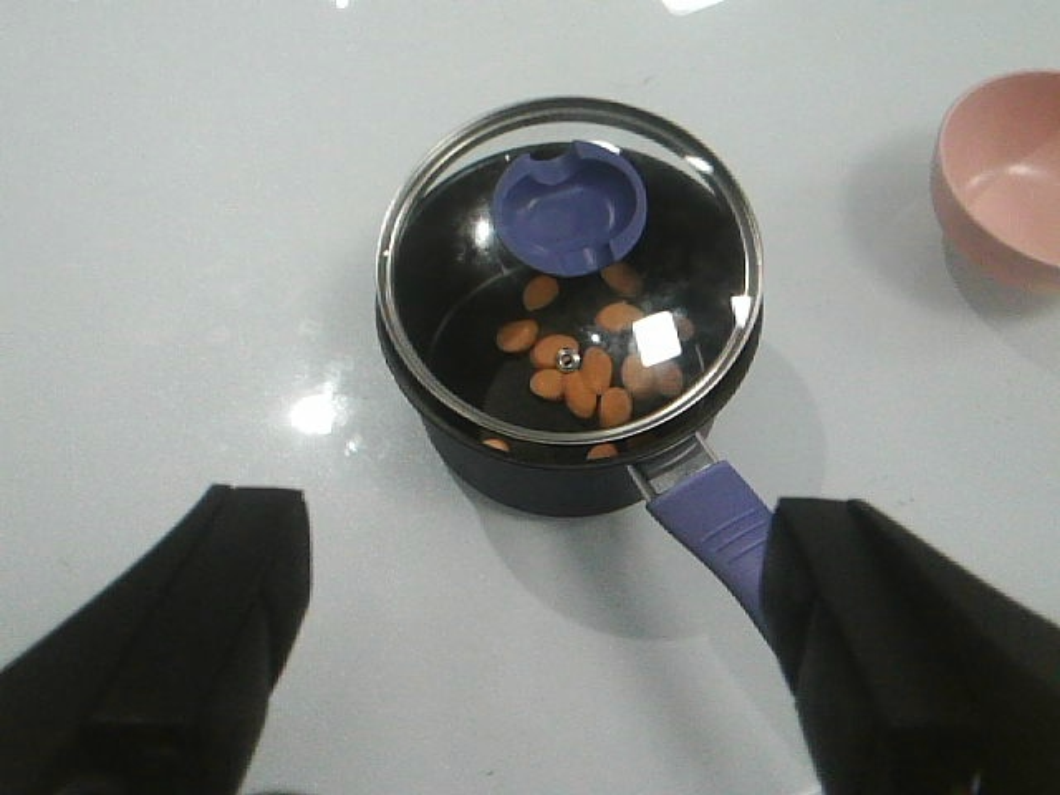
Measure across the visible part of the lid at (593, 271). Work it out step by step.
Actual size: about 16.9 cm
Edge pixels: (378, 271), (759, 271)
Size in the image = 759 - 378 = 381 px
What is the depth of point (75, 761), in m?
0.07
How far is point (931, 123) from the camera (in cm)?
51.2
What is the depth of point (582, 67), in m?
0.55
